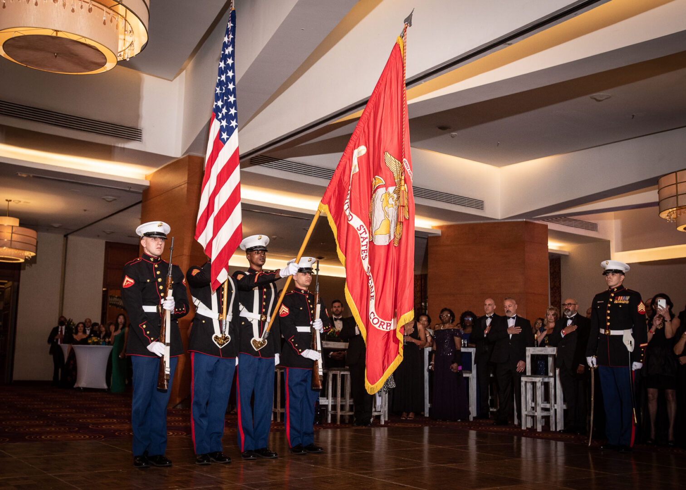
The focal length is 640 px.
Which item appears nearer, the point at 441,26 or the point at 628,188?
the point at 441,26

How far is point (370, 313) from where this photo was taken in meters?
3.76

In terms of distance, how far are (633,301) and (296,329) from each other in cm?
326

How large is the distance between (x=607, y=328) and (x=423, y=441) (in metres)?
2.10

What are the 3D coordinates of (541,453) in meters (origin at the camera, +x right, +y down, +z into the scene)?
(1.76, 1.85, 5.68)

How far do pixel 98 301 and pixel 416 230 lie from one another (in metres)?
7.98

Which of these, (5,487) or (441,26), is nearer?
(5,487)

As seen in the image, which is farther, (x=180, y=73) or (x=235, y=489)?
(x=180, y=73)

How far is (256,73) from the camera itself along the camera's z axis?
6.59m

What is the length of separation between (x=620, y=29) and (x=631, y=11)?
16cm

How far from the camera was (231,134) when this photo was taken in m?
5.09

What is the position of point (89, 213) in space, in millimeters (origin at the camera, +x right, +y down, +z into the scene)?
(-5048, -636, 12766)

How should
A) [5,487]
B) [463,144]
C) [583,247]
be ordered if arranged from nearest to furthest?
[5,487] → [463,144] → [583,247]

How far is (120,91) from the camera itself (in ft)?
29.0

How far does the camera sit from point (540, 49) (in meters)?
6.14

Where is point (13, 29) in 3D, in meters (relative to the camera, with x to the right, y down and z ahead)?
(-2.21, -1.45, 4.30)

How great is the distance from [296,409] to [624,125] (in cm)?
705

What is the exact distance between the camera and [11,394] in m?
10.9

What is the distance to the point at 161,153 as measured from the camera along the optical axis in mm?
9180

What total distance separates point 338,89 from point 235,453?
3.98 meters

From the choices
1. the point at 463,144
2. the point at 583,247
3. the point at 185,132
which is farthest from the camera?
the point at 583,247

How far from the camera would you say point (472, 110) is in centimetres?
920

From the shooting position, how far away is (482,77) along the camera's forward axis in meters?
6.54
